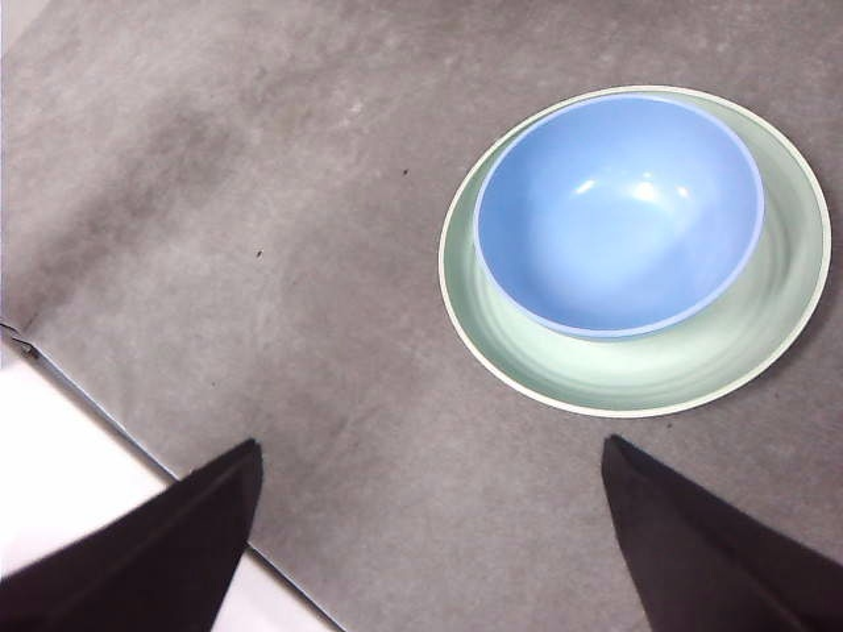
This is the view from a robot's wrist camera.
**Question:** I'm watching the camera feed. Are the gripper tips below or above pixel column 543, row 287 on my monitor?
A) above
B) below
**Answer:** B

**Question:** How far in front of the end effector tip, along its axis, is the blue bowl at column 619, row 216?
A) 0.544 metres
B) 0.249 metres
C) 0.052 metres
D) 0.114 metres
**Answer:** B

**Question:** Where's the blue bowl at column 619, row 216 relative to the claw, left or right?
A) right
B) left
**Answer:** A

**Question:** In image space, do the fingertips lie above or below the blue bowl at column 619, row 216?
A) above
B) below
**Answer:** B

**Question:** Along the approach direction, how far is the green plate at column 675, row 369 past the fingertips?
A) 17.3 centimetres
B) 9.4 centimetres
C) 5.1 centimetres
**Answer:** A

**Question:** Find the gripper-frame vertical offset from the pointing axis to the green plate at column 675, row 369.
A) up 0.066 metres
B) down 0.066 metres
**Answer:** B

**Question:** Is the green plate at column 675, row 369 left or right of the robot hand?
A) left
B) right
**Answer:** B

